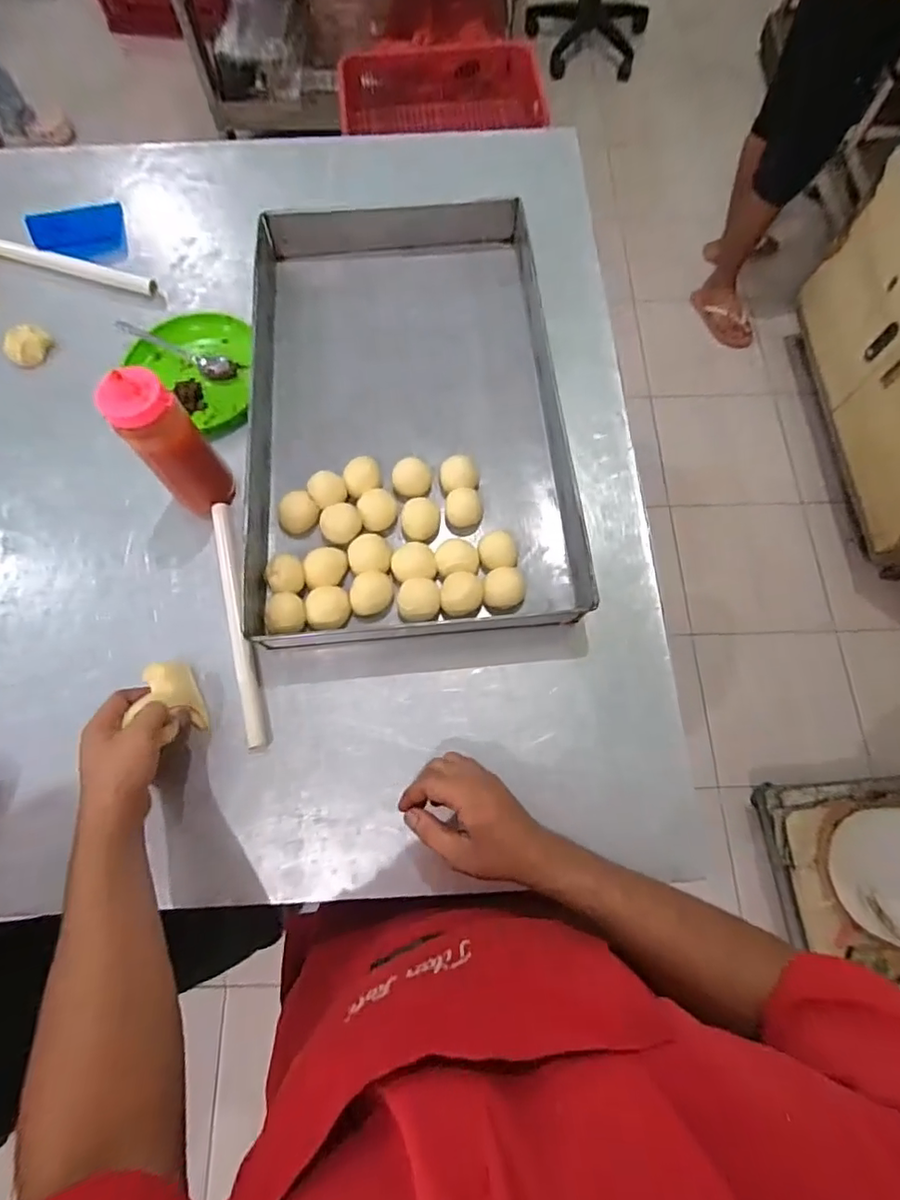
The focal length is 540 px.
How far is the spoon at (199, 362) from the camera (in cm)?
72.3
